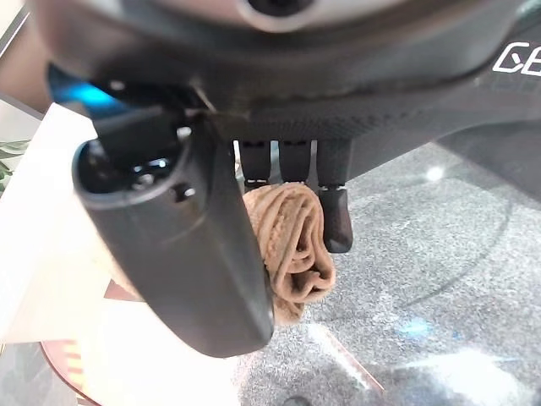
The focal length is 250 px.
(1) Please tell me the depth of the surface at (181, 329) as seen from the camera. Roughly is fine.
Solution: ~8 centimeters
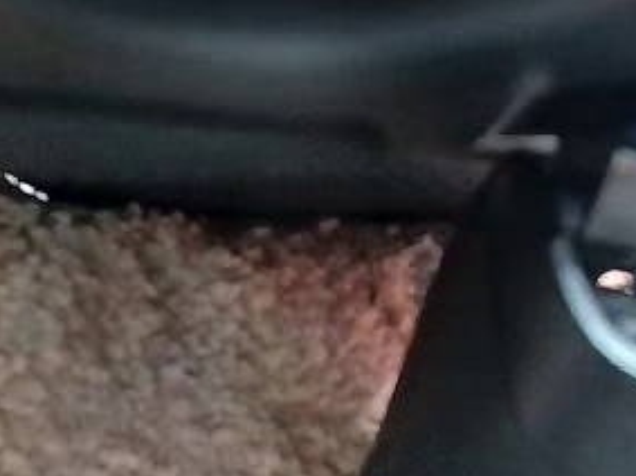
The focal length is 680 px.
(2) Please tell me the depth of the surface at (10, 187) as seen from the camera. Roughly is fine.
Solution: ~8 centimeters
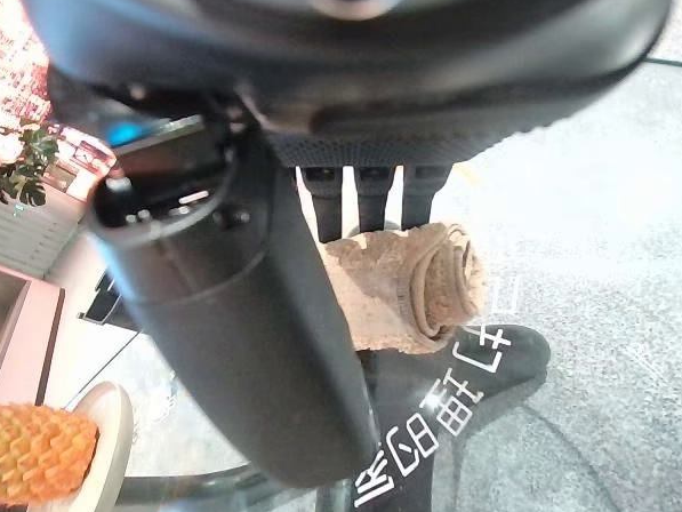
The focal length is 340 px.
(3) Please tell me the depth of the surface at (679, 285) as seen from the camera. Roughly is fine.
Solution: ~42 centimeters
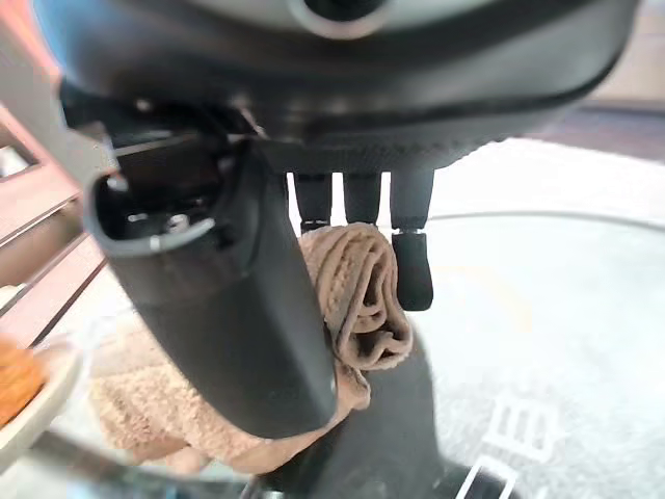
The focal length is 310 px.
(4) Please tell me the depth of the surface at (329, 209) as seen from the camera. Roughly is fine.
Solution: ~14 centimeters
